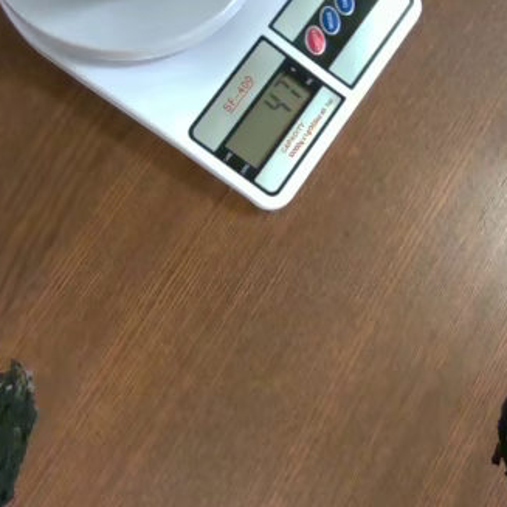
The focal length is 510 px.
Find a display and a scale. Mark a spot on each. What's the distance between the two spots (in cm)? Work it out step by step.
Display: pixel (279, 106), depth ≈ 26.4 cm
Scale: pixel (237, 55), depth ≈ 26.3 cm
Gap in the image plane ≈ 3.5 cm
Depth gap = 26.4 − 26.3 = 0.1 cm
Straight-line distance = √(gap in the image plane² + depth gap²) = √(3.5² + 0.1²) = 3.5 cm
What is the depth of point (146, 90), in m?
0.256
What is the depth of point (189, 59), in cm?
26.0
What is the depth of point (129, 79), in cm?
25.7
